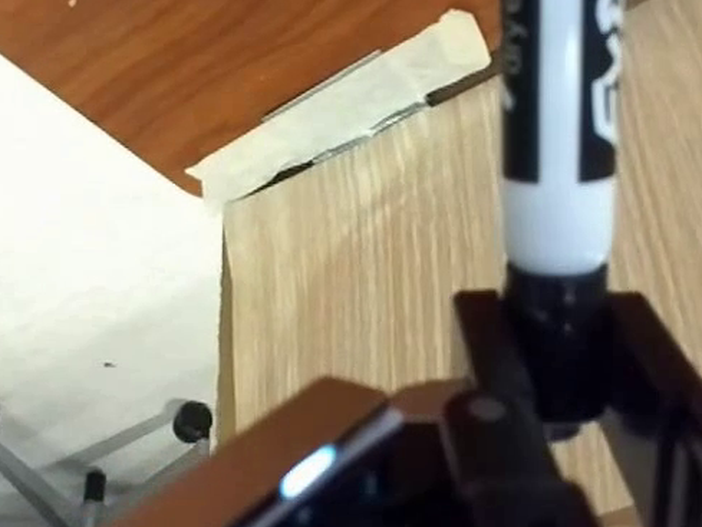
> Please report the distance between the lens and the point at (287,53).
325 mm.
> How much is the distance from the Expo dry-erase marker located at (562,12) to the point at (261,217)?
238 mm.
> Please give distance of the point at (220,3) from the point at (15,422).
1617 mm.
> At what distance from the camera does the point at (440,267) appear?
320 mm.
